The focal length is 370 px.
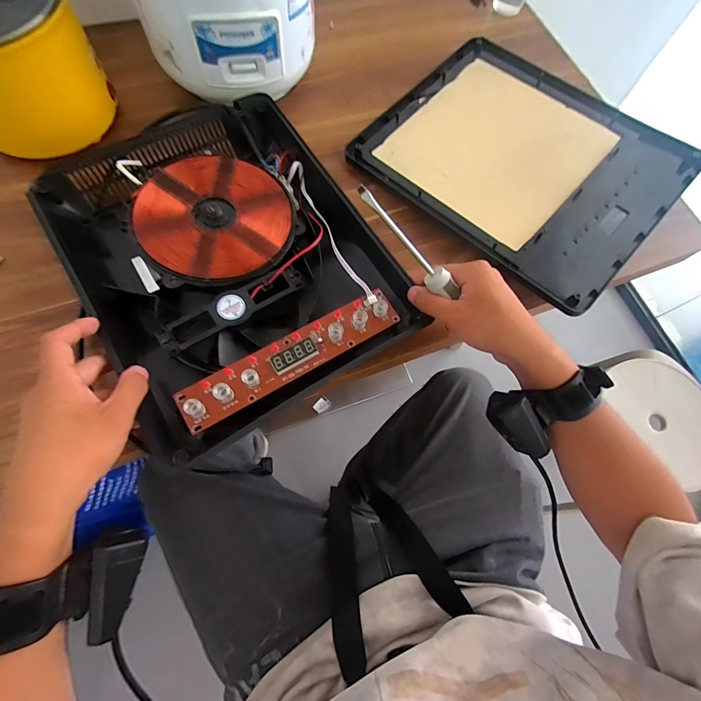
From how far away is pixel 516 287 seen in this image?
410mm

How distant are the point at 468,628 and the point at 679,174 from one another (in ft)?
1.890

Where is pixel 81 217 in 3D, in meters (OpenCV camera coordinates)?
(-0.289, -0.143, 0.407)

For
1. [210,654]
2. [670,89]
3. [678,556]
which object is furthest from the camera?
[670,89]

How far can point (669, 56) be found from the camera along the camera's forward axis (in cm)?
114.3

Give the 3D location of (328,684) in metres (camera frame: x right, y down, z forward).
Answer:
(-0.022, 0.349, 0.379)

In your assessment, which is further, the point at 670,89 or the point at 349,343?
the point at 670,89

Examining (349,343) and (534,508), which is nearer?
(349,343)

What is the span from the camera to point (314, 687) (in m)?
0.378

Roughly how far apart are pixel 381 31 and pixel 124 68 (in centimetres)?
39.3

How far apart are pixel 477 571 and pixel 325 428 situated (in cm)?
68.8

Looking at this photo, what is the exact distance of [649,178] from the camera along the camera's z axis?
0.450 meters

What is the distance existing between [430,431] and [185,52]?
583 millimetres

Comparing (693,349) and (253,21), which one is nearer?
(253,21)

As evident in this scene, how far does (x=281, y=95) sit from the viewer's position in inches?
20.44

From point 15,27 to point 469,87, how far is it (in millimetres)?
510

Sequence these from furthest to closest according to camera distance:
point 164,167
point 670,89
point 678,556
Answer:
point 670,89 > point 164,167 > point 678,556

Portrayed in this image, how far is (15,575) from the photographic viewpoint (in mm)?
218

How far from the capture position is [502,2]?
0.645 metres

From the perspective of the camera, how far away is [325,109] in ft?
1.688

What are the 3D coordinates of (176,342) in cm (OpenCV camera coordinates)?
(-15.8, -0.7, 34.0)

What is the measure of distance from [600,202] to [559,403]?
28.5 cm

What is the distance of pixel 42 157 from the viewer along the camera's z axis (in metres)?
0.450
